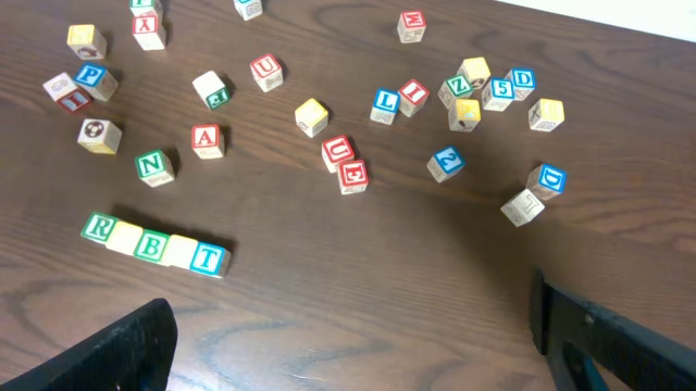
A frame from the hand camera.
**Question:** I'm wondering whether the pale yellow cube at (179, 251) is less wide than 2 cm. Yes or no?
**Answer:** no

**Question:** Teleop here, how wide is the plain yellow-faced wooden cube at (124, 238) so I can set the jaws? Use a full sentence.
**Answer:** The span of the plain yellow-faced wooden cube at (124, 238) from edge to edge is 3.1 cm.

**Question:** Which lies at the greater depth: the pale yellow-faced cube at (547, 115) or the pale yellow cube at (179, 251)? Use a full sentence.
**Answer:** For the pale yellow-faced cube at (547, 115) versus the pale yellow cube at (179, 251), the deeper object is the pale yellow-faced cube.

